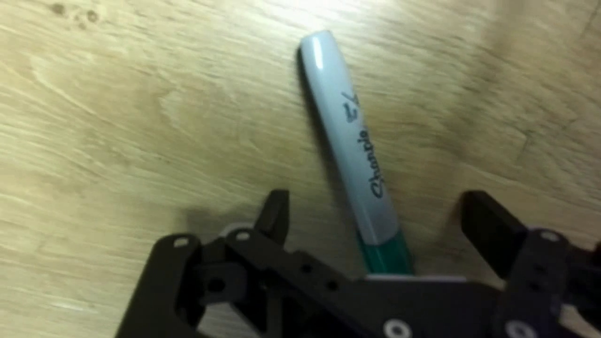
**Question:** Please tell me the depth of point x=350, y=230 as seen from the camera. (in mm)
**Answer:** around 168 millimetres

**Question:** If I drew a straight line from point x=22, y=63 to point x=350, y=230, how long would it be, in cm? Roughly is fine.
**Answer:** around 16 centimetres

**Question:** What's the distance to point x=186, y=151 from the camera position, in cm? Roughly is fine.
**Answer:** around 15 centimetres

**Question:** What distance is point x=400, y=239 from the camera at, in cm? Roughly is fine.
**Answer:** around 16 centimetres

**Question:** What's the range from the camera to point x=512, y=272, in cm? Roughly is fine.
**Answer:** around 9 centimetres

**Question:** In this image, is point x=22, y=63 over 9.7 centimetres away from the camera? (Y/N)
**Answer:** Y

